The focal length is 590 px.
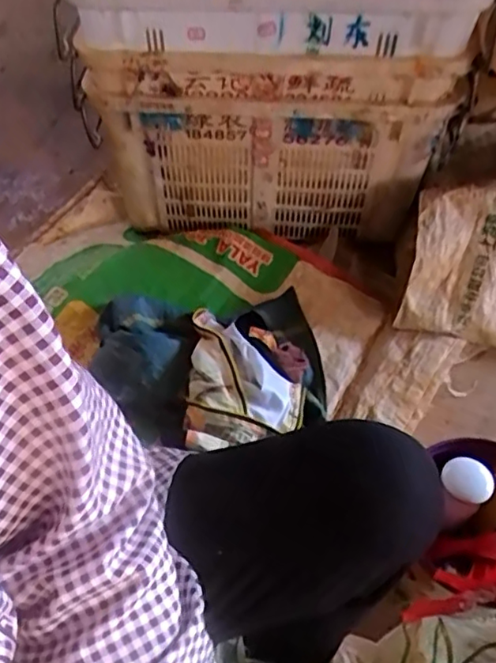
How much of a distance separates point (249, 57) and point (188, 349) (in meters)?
0.47

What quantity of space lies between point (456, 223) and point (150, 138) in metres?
0.57

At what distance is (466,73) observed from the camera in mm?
948

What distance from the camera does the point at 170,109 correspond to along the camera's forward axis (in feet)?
3.28

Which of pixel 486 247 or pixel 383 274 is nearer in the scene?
pixel 486 247

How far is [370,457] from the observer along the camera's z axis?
0.45 metres

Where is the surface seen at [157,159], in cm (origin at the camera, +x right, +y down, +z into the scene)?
(-17.0, -31.9, 110.8)

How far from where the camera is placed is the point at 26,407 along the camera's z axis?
10.92 inches

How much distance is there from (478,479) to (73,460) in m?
0.66

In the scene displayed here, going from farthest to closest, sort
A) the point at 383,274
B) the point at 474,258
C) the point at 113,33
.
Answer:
the point at 383,274
the point at 474,258
the point at 113,33

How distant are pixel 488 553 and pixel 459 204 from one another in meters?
0.60

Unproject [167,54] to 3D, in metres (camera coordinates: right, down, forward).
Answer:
(-0.124, -0.419, 0.912)

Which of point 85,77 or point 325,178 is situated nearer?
point 85,77

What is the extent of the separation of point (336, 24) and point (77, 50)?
41.6 centimetres

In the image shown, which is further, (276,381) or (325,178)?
(325,178)

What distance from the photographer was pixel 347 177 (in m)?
1.17

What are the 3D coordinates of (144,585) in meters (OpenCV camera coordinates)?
(-0.060, 0.146, 0.330)

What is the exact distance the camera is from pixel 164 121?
102.7 cm

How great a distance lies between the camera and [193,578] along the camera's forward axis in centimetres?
38.4

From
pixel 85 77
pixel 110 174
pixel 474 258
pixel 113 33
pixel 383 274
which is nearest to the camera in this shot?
pixel 113 33

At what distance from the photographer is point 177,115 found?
1014 mm

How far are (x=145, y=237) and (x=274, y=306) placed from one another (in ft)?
1.11

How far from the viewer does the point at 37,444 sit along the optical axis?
0.955ft
